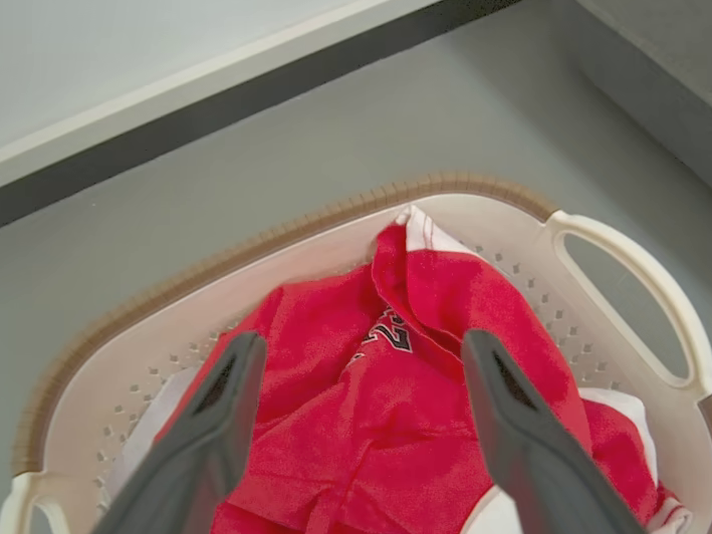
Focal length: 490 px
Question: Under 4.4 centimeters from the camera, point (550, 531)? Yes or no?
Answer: no

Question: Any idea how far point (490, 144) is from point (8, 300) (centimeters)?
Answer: 47.4

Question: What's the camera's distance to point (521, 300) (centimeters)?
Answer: 26.2

